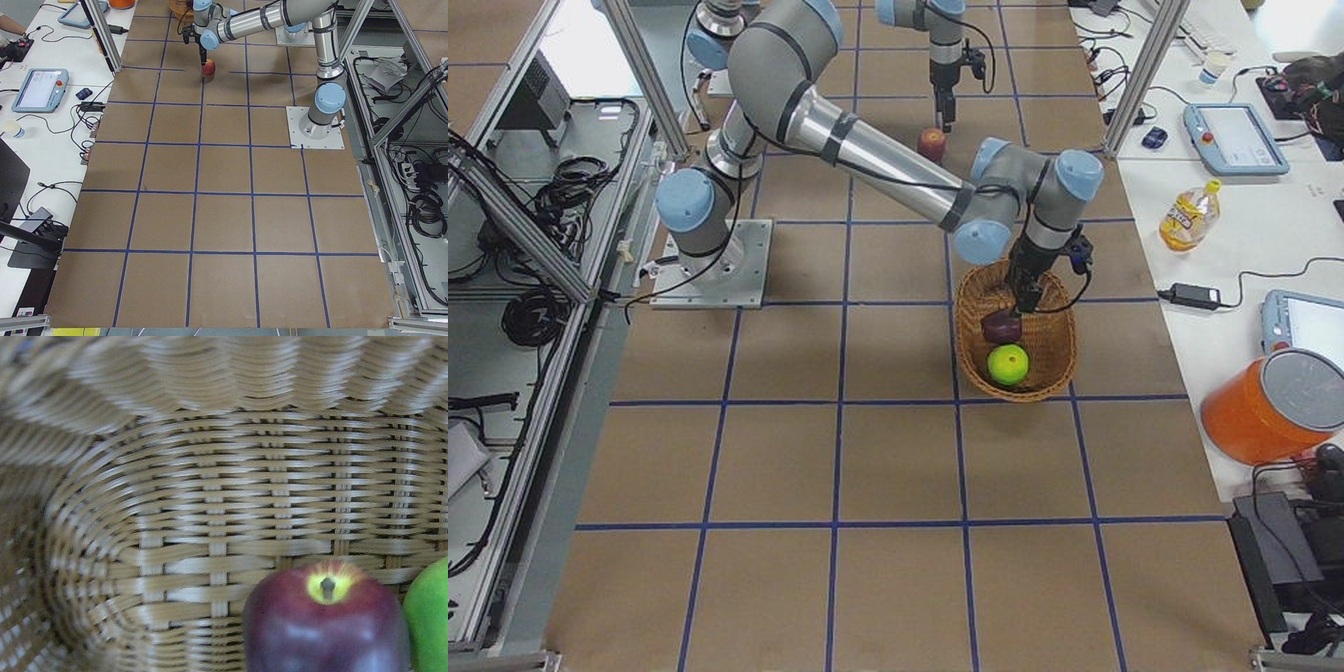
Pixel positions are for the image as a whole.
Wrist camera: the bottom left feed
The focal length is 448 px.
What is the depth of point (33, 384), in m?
0.147
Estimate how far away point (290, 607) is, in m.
0.189
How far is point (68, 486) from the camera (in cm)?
21.1
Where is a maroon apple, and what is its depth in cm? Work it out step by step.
Location: (325, 658)
Edge pixels: (247, 669), (409, 649)
Apparent size = sqrt((409 - 247)**2 + (669 - 649)**2) = 163 px
True size ~ 7.2 cm
Distance = focal length * true size / apparent size = 448 * 7.2 / 163 = 19.8 cm
